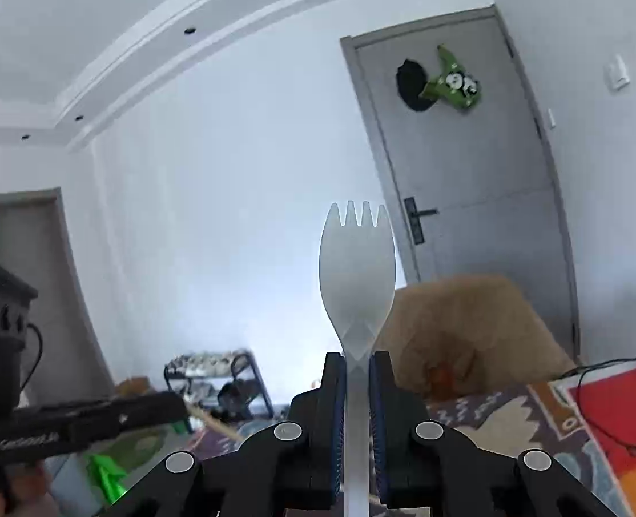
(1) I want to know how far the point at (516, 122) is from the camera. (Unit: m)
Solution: Depth: 1.43m.
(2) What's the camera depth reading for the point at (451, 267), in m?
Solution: Close to 1.65m.
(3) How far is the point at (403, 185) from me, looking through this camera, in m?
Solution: Maybe 1.66m.
